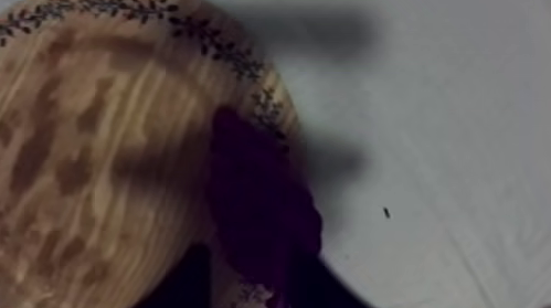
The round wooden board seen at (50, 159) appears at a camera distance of 27.8 centimeters.
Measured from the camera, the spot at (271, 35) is 29.2 centimeters away.
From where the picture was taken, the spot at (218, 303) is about 28.0 centimeters away.
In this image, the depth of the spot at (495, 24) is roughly 30.7 centimeters.
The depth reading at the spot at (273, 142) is 25.7 centimeters.
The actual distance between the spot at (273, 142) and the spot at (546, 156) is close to 23.8 centimeters.
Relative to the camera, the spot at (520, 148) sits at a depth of 31.0 centimeters.
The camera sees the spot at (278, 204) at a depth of 24.1 centimeters.
